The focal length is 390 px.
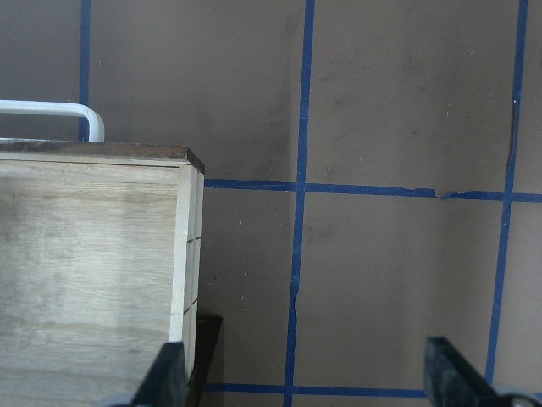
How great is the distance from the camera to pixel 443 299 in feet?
1.468

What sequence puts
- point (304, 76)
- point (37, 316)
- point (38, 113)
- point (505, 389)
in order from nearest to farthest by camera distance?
1. point (38, 113)
2. point (37, 316)
3. point (304, 76)
4. point (505, 389)

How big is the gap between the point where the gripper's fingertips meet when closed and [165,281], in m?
0.190

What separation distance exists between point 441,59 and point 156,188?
330 millimetres

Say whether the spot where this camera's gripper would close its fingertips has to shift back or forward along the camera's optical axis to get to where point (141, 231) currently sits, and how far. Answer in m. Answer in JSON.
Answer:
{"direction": "forward", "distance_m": 0.162}

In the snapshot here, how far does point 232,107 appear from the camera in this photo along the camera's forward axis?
0.425 meters

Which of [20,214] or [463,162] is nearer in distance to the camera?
[20,214]

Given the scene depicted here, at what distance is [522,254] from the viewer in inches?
17.50

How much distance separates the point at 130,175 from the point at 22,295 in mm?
136

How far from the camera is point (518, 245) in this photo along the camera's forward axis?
44.4 centimetres

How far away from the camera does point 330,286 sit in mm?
444

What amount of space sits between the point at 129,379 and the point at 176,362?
0.225 metres

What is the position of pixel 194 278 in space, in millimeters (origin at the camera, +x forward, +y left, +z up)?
(311, 61, -58)

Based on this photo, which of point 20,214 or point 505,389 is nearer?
point 20,214

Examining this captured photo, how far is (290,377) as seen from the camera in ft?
1.484

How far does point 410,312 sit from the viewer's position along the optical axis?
0.448 m

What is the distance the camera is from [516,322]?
451 mm

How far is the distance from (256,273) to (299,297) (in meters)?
0.056

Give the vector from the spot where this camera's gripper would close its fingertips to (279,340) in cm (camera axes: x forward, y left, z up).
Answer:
(28.8, 0.4, -9.7)

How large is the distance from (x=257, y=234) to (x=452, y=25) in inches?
12.18

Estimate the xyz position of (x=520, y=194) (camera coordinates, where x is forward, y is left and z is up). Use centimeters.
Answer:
(43.9, -27.8, 1.2)

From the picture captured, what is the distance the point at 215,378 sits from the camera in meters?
0.450

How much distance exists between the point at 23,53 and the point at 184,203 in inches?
11.50

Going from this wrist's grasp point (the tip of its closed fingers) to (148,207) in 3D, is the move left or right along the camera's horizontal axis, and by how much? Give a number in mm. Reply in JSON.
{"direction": "left", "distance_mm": 113}

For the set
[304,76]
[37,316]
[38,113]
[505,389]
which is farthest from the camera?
[505,389]

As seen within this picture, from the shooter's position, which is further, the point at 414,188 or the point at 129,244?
the point at 414,188

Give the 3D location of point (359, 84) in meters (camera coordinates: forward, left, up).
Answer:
(0.425, -0.095, 0.130)
